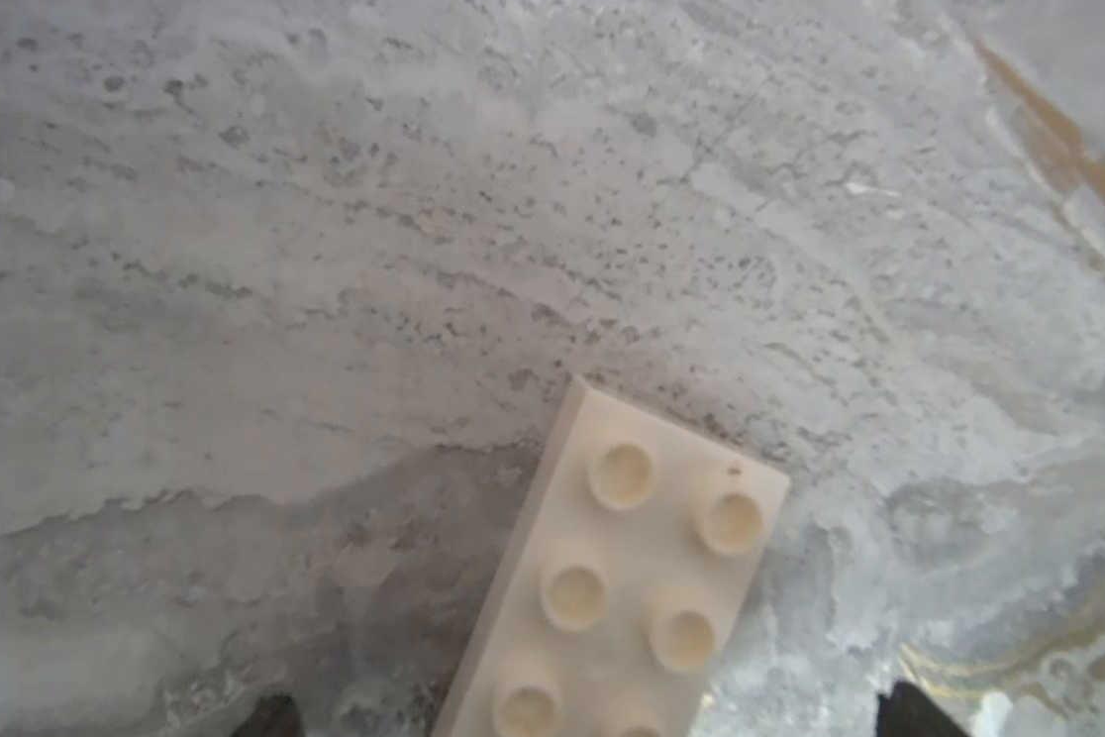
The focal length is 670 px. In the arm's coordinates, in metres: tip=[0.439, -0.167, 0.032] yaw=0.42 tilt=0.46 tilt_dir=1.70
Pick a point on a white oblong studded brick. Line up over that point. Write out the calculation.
White oblong studded brick: at (600, 648)
Spot straight below the gripper: (592, 715)
Gap right in the image ≈ 0.000 m
Gap up in the image ≈ 0.011 m
Image right, in the arm's axes = (cos(yaw), sin(yaw)) = (cos(0.42), sin(0.42)) = (0.913, 0.408)
Image up, in the arm's axes = (-sin(yaw), cos(yaw)) = (-0.408, 0.913)
Move = gap right × image right + gap up × image up = 0.000 × (0.913, 0.408) + 0.011 × (-0.408, 0.913) = (-0.004, 0.010) m
Goal = tip + move = (0.439, -0.167) + (-0.004, 0.010) = (0.435, -0.157) m
Length of the move = √((-0.004)² + 0.010²) = 0.011 m
Lined up before moving (within 0.02 m)? 0.011 < 0.02, so yes
